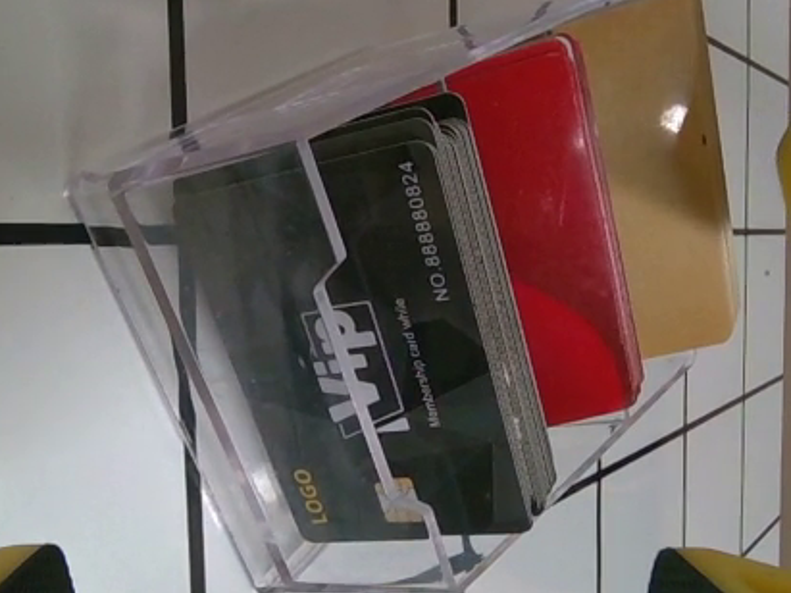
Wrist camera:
**Question:** Which direction along each gripper axis, and how far, to get the fingertips on the red card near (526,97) (cm)?
**Answer:** 3.4cm right, 4.2cm up, 8.6cm forward.

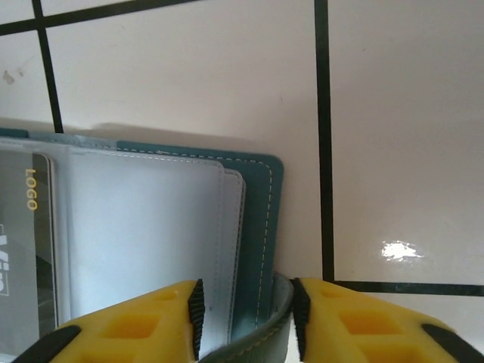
**Question:** Which direction along each gripper axis, and how far, to get the fingertips on the thin credit card (cm)?
**Answer:** 8.7cm left, 2.0cm down, 1.7cm forward.

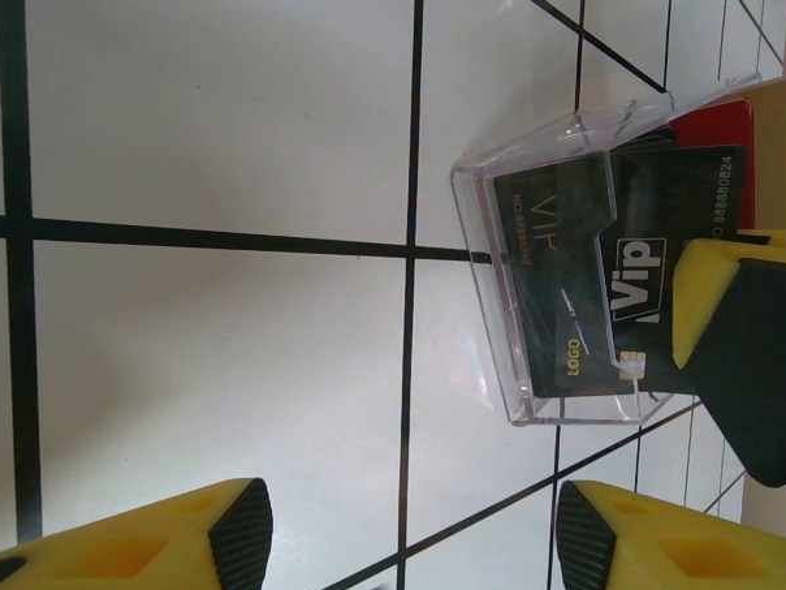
**Question:** Which direction along each gripper axis, and how far, to get the fingertips on the red card (cm)?
**Answer:** 11.1cm right, 5.3cm up, 12.5cm forward.

